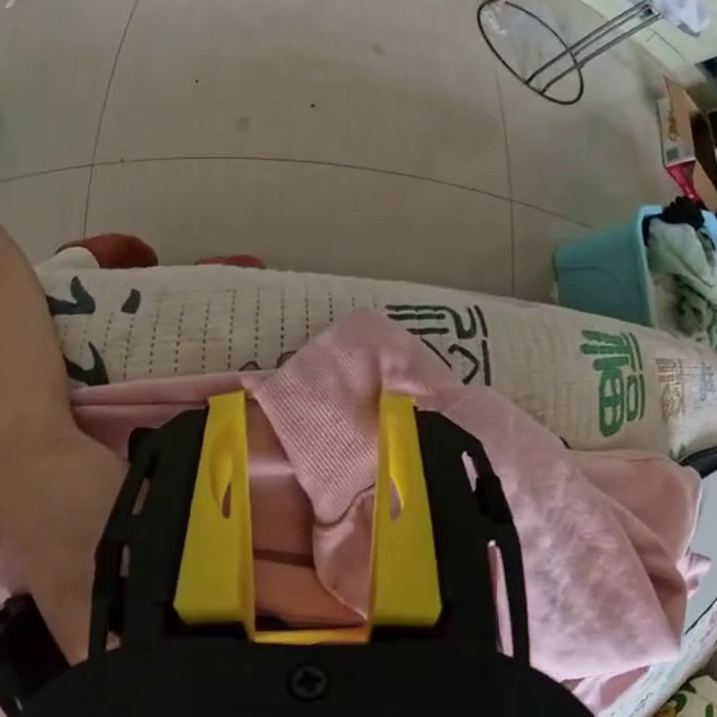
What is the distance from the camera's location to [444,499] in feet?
0.263

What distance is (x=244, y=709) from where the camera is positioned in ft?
0.107

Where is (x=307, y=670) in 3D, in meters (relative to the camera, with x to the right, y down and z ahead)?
(-0.006, 0.046, 0.040)

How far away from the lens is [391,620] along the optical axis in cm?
5.4

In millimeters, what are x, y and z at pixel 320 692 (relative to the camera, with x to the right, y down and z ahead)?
(-4, 48, 38)

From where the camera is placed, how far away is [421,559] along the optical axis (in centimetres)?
6.5

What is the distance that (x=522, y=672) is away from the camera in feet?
0.134

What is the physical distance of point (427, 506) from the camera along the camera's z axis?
77mm

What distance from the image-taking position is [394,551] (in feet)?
0.217

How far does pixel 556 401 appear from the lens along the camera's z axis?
0.817 ft

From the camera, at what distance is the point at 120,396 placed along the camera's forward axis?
0.509ft

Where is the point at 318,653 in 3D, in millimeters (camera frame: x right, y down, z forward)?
(-5, 44, 42)
